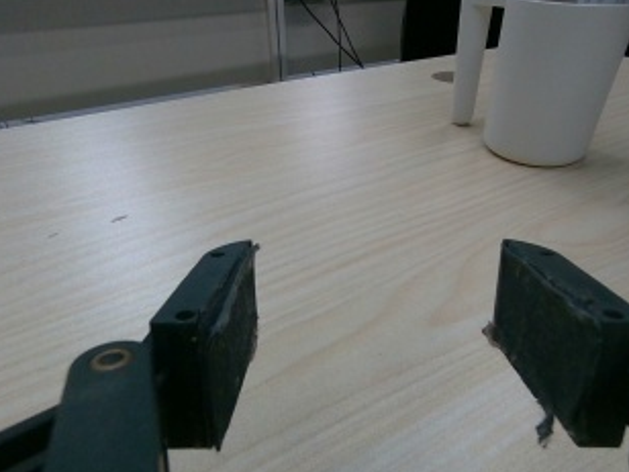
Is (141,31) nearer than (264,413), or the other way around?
(264,413)

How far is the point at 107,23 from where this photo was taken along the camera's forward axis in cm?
127.7

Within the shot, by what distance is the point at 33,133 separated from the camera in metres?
0.354

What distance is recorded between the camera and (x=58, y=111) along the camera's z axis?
4.350 feet

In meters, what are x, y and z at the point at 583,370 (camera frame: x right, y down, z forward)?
(0.042, 0.021, 0.067)

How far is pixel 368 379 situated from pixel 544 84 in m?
0.209

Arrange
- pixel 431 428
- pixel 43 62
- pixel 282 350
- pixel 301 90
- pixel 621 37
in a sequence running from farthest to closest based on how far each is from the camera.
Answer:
1. pixel 43 62
2. pixel 301 90
3. pixel 621 37
4. pixel 282 350
5. pixel 431 428

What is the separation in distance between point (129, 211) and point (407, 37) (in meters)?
1.319

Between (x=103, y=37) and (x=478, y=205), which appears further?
(x=103, y=37)

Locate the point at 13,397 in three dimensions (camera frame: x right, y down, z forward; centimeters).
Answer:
(-10.1, 5.4, 15.3)

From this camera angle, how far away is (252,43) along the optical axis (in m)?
1.503

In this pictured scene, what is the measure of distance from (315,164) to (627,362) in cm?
24.6

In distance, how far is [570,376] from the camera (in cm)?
7.0

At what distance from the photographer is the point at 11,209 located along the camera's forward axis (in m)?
0.258

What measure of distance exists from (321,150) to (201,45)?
1.288m

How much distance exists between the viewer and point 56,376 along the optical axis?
0.160 m

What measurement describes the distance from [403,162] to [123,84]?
1.317 m

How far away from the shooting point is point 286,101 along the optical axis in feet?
1.344

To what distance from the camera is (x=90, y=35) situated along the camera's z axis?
1.272m

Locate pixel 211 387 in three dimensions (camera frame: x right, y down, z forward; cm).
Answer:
(-1.6, 2.4, 7.1)

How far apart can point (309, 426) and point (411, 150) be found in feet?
0.728

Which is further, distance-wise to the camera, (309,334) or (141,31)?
(141,31)

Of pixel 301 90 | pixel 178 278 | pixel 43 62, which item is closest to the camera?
pixel 178 278
